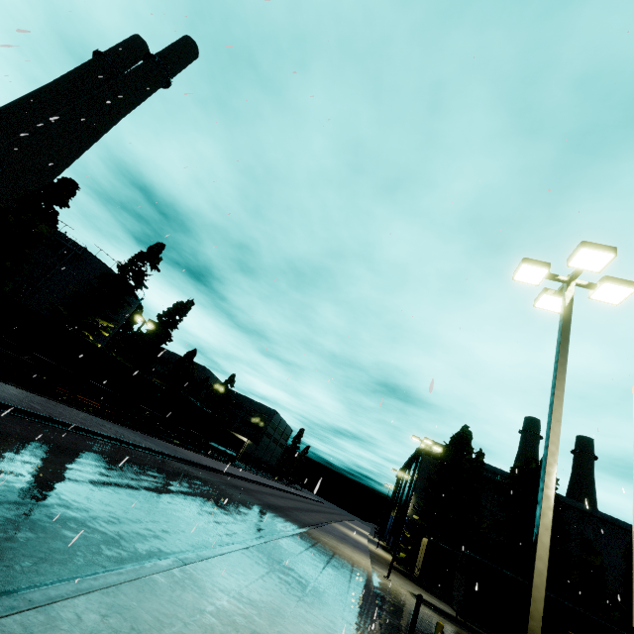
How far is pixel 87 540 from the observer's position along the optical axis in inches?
271

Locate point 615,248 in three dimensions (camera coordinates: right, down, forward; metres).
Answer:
(6.61, -1.52, 7.02)

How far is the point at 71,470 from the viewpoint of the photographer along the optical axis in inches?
422

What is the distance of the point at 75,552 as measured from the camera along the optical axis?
6.23 m

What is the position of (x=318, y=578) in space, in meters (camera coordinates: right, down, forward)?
(0.06, 10.23, 12.42)

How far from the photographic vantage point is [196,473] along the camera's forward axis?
986 inches

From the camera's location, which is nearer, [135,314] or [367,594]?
[367,594]

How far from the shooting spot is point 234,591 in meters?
7.43

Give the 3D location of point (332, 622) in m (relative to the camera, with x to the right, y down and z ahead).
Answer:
(0.42, 8.41, 8.72)

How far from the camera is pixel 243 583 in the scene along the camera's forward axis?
8.13 m

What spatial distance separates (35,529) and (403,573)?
3516cm

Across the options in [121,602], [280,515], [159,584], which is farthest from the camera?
[280,515]

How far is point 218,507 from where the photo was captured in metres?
16.9

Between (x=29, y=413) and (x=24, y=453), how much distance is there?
19.6 feet

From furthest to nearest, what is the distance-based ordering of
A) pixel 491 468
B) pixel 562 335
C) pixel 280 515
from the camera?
pixel 491 468
pixel 280 515
pixel 562 335

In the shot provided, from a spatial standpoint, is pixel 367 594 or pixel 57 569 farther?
pixel 367 594

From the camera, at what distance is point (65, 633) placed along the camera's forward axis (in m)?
3.91

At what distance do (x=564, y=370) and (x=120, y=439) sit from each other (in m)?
22.8

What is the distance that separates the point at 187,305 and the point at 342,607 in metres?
42.6

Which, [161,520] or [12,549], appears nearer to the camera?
[12,549]

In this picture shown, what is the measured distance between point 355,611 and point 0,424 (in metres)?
14.1

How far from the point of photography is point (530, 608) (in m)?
5.02

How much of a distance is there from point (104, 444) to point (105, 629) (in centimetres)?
1616
